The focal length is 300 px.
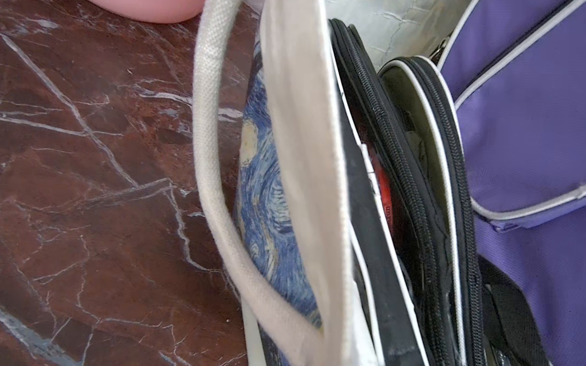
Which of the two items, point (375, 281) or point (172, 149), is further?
point (172, 149)

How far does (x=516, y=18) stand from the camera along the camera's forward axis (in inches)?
7.47

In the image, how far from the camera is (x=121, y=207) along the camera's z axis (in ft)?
0.77

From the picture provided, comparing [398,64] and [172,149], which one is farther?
[172,149]

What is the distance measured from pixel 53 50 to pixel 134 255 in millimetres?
170

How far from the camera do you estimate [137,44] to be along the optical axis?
30.9 cm

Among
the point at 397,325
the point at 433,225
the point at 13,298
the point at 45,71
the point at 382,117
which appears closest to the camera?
the point at 397,325

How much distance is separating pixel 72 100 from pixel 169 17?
125mm

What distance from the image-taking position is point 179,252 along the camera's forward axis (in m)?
0.24

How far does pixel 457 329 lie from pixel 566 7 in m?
0.18

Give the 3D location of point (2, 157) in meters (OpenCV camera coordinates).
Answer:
(-0.187, -0.014, 0.216)

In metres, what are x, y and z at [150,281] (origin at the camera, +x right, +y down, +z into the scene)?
(-0.100, 0.067, 0.219)

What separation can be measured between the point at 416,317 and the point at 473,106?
0.16 metres

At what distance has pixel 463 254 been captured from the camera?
0.438ft

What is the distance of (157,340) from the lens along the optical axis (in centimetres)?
20.4

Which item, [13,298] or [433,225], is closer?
[433,225]

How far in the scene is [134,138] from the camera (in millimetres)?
264

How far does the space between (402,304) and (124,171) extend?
0.22 m

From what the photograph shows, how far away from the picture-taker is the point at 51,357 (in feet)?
0.59

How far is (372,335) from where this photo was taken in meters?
0.11

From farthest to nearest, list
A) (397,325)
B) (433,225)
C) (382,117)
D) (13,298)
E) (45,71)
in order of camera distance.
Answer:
(45,71) → (13,298) → (382,117) → (433,225) → (397,325)

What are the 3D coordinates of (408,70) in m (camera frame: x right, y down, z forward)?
(0.065, -0.058, 0.169)

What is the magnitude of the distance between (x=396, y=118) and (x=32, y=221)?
23.2 centimetres
